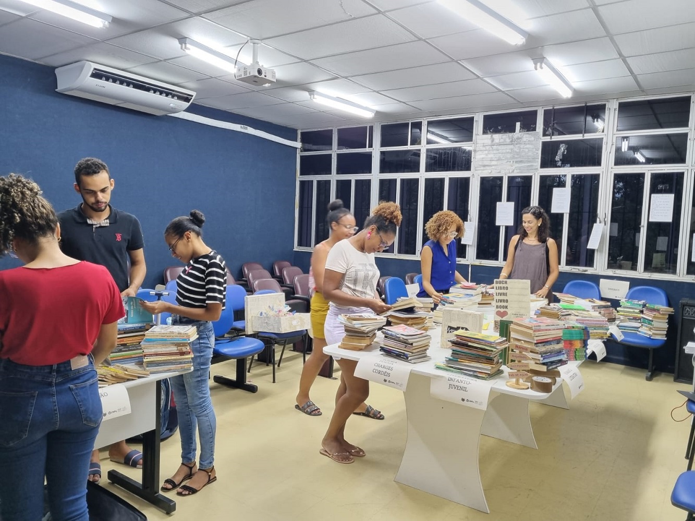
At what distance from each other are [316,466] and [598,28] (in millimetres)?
3906

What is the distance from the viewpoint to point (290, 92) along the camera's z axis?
609 centimetres

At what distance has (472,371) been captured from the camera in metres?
2.36

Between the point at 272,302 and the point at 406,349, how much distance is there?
2383 millimetres

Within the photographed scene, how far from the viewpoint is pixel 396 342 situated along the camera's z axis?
2607 mm

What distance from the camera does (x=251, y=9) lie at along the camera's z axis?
375 centimetres

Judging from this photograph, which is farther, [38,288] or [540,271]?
[540,271]

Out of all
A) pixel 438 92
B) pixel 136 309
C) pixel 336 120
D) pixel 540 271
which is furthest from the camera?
pixel 336 120

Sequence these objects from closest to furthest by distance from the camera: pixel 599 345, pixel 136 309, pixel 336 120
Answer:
pixel 136 309, pixel 599 345, pixel 336 120

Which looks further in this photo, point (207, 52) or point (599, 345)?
point (207, 52)

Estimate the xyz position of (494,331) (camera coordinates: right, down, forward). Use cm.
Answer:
(91, 44, 304)

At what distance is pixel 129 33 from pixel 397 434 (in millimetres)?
4094

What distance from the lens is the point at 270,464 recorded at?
10.2ft

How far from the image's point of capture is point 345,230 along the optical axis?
3.68 metres

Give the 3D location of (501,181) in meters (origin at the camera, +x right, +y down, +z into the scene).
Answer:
(2.12, -1.09, 6.74)

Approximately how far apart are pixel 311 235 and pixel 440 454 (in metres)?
6.07

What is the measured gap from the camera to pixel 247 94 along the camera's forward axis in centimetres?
616

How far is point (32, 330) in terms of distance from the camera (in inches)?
59.8

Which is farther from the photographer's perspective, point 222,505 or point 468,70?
point 468,70

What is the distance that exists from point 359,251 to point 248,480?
152 centimetres

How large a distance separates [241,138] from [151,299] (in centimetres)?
395

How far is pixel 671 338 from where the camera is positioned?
222 inches

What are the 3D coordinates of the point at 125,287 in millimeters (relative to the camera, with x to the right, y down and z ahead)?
(-1322, 160, 2916)
